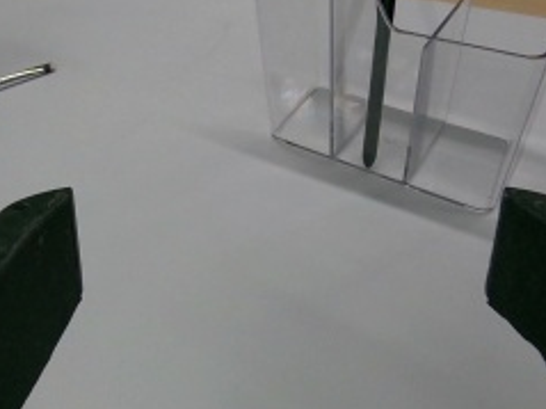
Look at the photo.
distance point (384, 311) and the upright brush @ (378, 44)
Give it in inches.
4.4 inches
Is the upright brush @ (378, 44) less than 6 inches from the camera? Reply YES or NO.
NO
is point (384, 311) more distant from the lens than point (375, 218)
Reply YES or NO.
NO
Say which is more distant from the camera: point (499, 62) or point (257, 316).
point (257, 316)
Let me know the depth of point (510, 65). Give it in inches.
7.3 inches
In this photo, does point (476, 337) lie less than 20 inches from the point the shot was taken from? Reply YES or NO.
YES
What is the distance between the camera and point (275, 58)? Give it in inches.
9.8 inches
